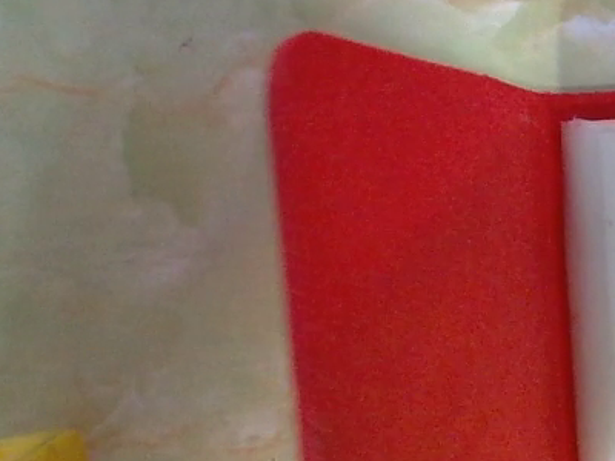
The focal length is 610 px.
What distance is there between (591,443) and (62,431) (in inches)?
3.67

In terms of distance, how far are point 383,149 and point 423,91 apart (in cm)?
1.3

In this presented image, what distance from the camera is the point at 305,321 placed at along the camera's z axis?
0.104m

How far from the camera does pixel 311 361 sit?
0.342 ft

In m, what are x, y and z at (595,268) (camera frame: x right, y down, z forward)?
(0.054, 0.007, 0.108)

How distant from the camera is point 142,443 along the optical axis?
102 mm

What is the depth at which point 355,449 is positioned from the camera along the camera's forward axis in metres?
0.103

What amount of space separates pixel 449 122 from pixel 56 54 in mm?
65

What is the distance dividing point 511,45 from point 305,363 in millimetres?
70

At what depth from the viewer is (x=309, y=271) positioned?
0.340ft

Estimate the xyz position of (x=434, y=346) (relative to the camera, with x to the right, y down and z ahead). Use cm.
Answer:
(2.2, 2.0, 10.4)

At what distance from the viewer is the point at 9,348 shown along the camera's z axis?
9.8cm

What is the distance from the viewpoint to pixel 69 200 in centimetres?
9.9

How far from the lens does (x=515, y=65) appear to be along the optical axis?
0.361 ft

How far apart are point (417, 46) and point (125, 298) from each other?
66 millimetres

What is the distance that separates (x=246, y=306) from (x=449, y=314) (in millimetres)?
35

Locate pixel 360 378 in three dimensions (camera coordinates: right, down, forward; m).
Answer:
(0.009, 0.025, 0.103)

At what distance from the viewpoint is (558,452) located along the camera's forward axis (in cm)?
10.8
